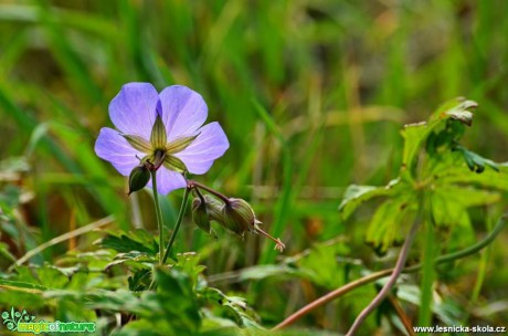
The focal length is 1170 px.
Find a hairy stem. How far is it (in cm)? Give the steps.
Position in the image: (172, 235)
Edges: (150, 290), (189, 189)
Size in the image = √((189 - 150)² + (290 - 189)²) = 108 px
True size ≈ 2.8 cm
Distance = focal length · true size / size in the image = 1170 · 2.8 / 108 = 30.3 cm
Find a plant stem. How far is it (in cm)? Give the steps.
Position in the image: (427, 275)
Edges: (424, 325), (430, 216)
Size in the image = √((430 - 424)² + (325 - 216)²) = 109 px
True size ≈ 3.3 cm
Distance = focal length · true size / size in the image = 1170 · 3.3 / 109 = 35.4 cm
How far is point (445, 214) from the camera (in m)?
0.387
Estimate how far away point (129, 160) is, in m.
0.310
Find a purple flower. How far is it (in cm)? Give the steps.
Position in the image: (161, 134)
Edges: (102, 128), (228, 147)
Size in the image = √((228 - 102)² + (147 - 128)²) = 127 px
True size ≈ 3.3 cm
Distance = focal length · true size / size in the image = 1170 · 3.3 / 127 = 30.4 cm
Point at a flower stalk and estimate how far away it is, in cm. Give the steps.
Position in the image: (158, 216)
Edges: (154, 170), (162, 263)
Size in the image = √((162 - 154)² + (263 - 170)²) = 93 px
True size ≈ 2.4 cm
Distance = focal length · true size / size in the image = 1170 · 2.4 / 93 = 30.2 cm
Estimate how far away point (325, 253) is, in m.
0.380
